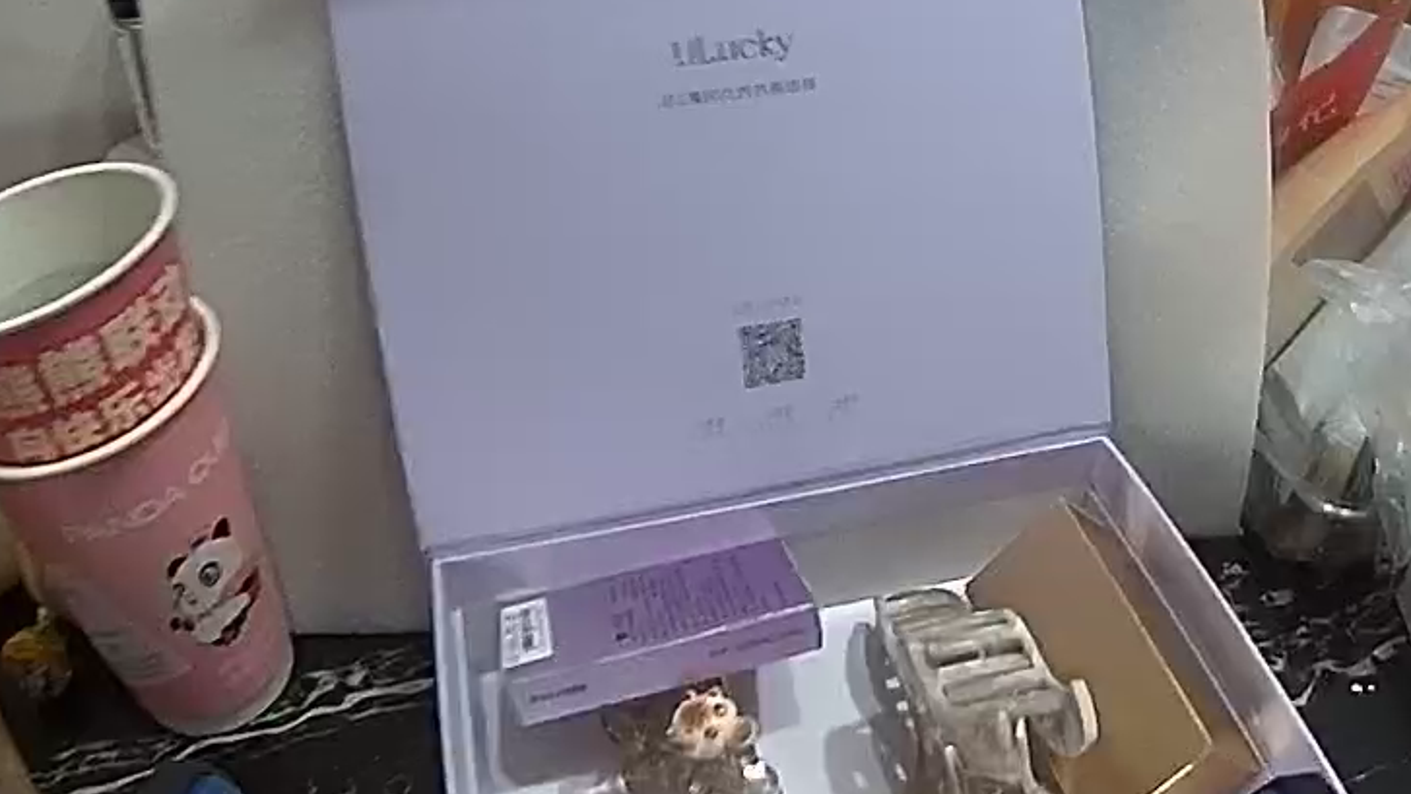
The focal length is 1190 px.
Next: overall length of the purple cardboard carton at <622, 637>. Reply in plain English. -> I'd guess 9.0 centimeters.
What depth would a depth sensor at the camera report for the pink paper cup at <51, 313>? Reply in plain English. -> It's roughly 25.3 centimeters from the lens.
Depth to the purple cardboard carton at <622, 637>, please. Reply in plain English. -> About 33.5 centimeters from the camera.
